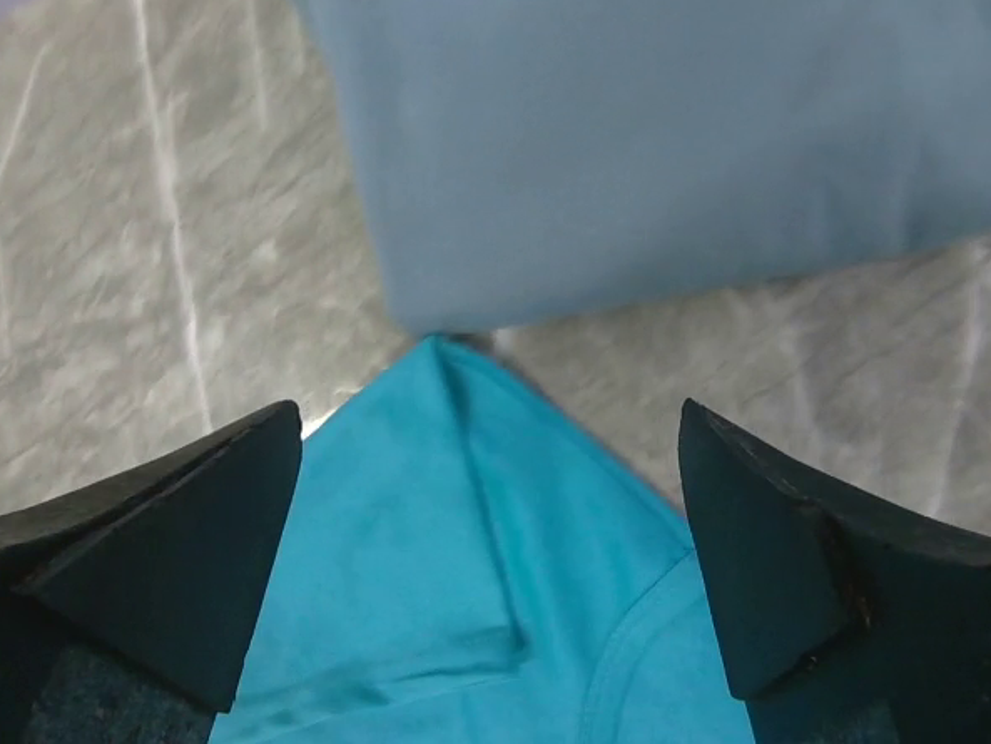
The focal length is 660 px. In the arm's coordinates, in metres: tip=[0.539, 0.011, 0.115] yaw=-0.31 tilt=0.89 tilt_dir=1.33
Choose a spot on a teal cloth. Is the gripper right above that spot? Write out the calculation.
Teal cloth: at (483, 584)
Going straight down, the gripper lands at: (521, 393)
Error right in the picture: about -0.014 m
Error up in the picture: about -0.071 m
Picture right, in the arm's axes = (cos(yaw), sin(yaw)) = (cos(-0.31), sin(-0.31)) = (0.952, -0.305)
Picture up, in the arm's axes = (-sin(yaw), cos(yaw)) = (0.305, 0.952)
Move = error right * picture right + error up * picture up = -0.014 * (0.952, -0.305) + (-0.071) * (0.305, 0.952) = (-0.035, -0.063) m
Target = tip + move = (0.539, 0.011) + (-0.035, -0.063) = (0.504, -0.052) m
Length of the move = sqrt((-0.035)^2 + (-0.063)^2) = 0.072 m
Lined up (within 0.02 m)? 0.072 >= 0.02, so no
